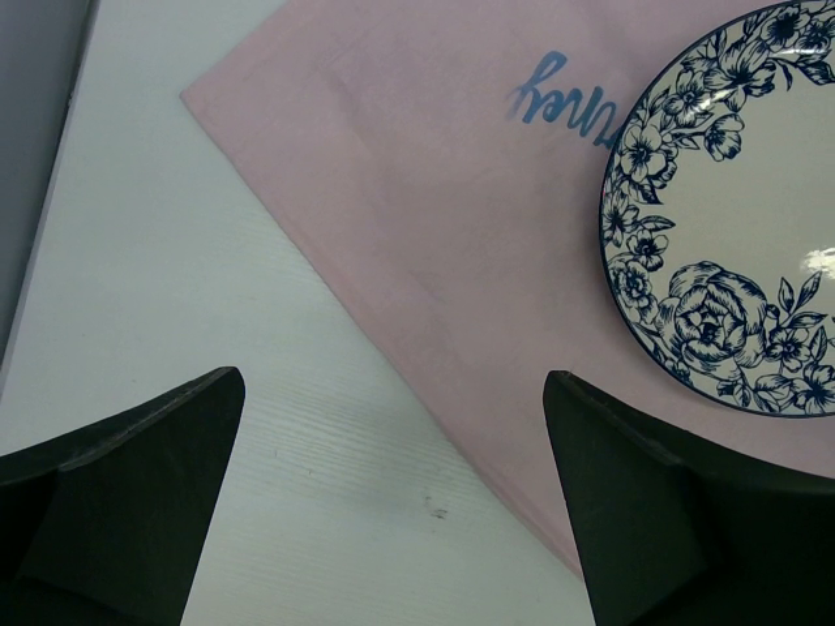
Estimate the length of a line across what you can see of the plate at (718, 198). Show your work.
Real span ≈ 21.0 cm
Edges: (716, 30), (716, 401)
Apparent span = 401 − 30 = 371 px
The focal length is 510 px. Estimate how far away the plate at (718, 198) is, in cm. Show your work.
Depth = focal length × real span / apparent span = 510 × 21.0 / 371 = 28.9 cm
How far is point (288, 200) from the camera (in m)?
0.31
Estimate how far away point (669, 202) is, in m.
0.30
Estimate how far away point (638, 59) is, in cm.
30.2
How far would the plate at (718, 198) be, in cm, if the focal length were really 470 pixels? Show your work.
Depth = focal length × real span / apparent span = 470 × 21.0 / 371 = 26.6 cm
